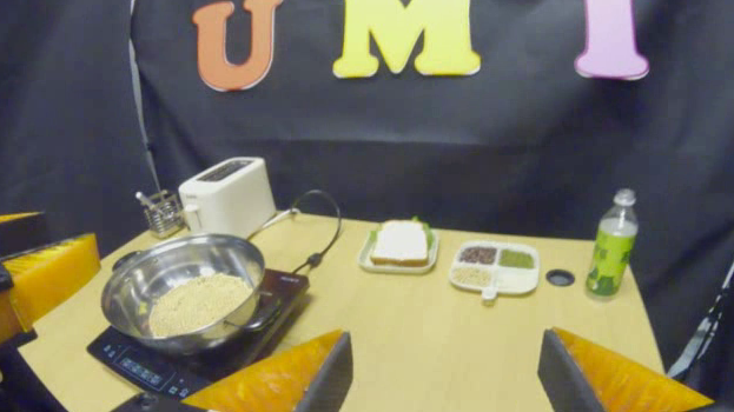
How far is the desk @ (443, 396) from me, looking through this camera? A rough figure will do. 42 cm or so.
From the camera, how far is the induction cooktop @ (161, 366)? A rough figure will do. Its depth is about 41 cm.
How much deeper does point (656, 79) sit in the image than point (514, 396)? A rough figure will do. Around 21 cm, I think.
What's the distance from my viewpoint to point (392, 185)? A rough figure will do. That's 97 cm.
